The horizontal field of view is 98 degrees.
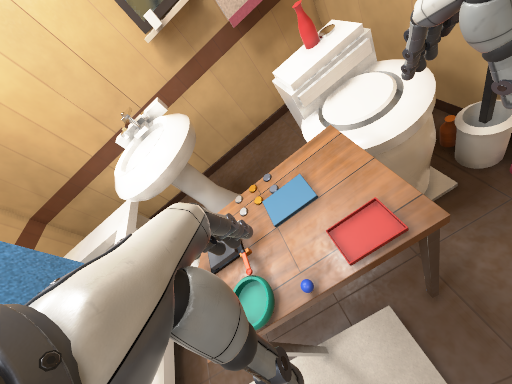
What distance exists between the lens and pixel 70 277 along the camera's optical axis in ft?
0.231

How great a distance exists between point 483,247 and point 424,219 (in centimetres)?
85.4

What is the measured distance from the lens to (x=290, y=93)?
3.086 feet

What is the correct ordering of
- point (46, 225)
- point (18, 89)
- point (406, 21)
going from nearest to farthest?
point (406, 21)
point (18, 89)
point (46, 225)

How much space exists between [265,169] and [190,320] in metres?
1.928

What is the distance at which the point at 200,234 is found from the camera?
0.390ft

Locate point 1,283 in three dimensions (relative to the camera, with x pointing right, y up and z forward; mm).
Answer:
(-1226, -441, 1067)

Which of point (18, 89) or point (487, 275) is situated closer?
point (487, 275)

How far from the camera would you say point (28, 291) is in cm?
112.9

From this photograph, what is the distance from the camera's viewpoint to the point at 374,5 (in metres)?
1.262

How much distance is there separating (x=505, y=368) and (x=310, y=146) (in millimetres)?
1018

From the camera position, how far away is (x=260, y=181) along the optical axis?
73.4cm

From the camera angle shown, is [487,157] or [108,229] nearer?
[487,157]

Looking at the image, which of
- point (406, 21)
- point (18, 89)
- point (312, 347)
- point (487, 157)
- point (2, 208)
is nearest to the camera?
point (312, 347)

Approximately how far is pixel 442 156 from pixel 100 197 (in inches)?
110.50

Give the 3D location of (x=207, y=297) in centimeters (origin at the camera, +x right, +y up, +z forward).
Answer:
(-2.0, -4.3, 9.0)

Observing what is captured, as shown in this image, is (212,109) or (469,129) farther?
(212,109)

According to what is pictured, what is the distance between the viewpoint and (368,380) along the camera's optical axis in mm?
918

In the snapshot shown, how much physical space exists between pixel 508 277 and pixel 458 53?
0.991m

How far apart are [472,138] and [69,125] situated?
2582 millimetres

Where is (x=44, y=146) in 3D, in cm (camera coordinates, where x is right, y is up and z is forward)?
(-172.5, 37.1, 180.6)

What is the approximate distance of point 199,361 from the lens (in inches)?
55.46

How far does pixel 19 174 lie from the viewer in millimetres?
1880
